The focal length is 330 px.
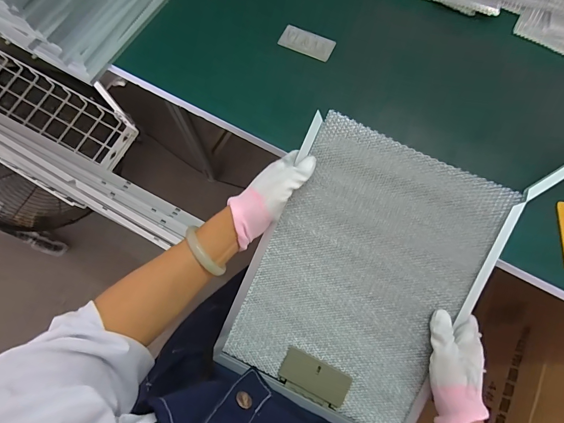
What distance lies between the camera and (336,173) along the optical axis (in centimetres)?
40.8

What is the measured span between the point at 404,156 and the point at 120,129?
54.8 centimetres

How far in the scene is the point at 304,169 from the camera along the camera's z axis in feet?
1.232

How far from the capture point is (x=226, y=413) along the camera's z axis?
243 mm

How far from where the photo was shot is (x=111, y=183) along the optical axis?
61.2 centimetres

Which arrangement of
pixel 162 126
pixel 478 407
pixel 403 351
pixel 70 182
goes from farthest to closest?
pixel 162 126, pixel 70 182, pixel 403 351, pixel 478 407

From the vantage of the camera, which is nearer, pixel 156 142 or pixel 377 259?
pixel 377 259

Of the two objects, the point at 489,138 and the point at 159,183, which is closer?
the point at 489,138

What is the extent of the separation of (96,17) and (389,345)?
570 millimetres

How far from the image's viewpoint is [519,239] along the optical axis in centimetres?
50.3

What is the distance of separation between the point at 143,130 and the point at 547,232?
1154 mm

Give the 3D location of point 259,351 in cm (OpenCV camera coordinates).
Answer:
(-2.8, 17.8, 42.2)

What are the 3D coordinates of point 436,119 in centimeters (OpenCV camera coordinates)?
(20.9, -12.4, 45.0)

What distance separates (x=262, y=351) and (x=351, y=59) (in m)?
0.423

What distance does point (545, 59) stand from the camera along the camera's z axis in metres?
0.485

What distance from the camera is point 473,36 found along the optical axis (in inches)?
19.28

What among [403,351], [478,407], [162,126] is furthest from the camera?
[162,126]

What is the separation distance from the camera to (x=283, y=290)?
418 mm

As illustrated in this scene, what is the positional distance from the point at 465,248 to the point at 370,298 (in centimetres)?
12.9

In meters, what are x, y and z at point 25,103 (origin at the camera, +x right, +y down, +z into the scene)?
(-0.541, -0.228, 0.702)

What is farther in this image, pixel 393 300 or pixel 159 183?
pixel 159 183

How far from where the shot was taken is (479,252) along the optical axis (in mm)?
398

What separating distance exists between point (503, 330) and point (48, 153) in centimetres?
94.2
